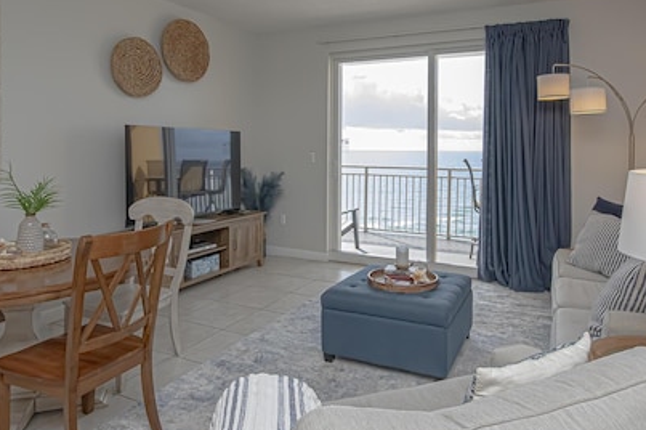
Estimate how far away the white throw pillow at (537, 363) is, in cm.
105.7
